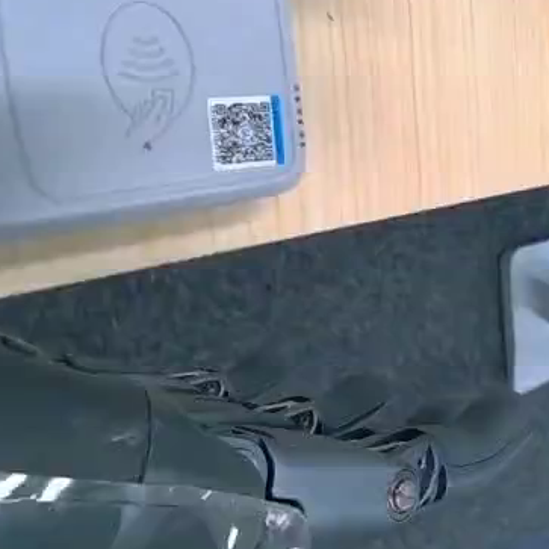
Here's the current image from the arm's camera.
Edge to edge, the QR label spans 2.1 cm.
